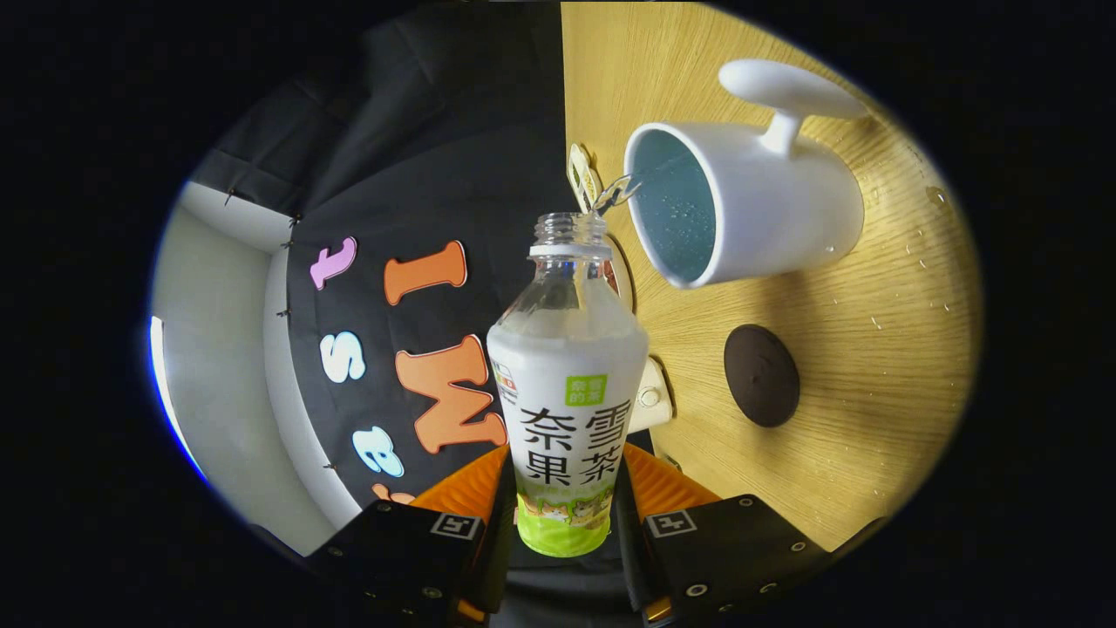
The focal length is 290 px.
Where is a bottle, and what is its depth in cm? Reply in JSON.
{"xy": [568, 337], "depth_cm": 8.6}
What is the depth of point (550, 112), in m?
0.771
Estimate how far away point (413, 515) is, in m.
0.065
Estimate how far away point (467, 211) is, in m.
0.747
